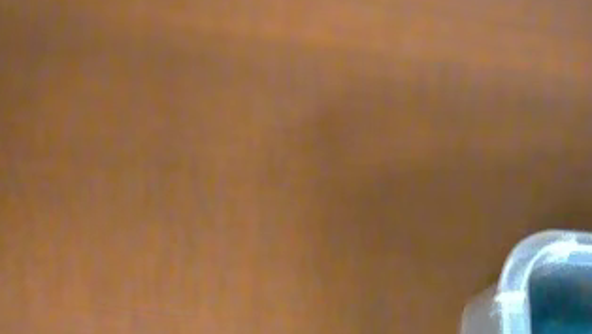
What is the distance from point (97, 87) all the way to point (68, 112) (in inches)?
1.13

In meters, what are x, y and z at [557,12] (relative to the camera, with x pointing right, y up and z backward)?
(0.220, 0.130, -0.515)

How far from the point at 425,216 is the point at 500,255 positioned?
0.061 meters

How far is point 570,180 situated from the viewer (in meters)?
0.465

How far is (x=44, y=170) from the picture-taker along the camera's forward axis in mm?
453

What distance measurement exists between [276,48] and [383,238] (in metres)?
0.175

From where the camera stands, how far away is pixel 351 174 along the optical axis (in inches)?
18.13

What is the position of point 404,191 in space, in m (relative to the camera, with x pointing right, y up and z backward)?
(0.081, -0.018, -0.457)

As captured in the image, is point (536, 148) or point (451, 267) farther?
point (536, 148)

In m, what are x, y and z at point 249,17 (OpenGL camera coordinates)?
(-0.038, 0.122, -0.502)

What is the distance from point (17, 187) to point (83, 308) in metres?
0.104

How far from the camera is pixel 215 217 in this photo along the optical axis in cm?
44.5

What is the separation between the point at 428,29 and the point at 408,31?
0.69 inches

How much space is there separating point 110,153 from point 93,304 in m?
0.111

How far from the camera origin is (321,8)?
1.667 feet

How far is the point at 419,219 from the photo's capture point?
45.1 cm

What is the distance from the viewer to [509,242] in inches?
17.61

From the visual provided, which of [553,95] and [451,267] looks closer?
[451,267]

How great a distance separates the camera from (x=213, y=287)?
0.429 metres

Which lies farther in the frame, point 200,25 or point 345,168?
point 200,25

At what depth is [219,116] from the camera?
47.3 cm
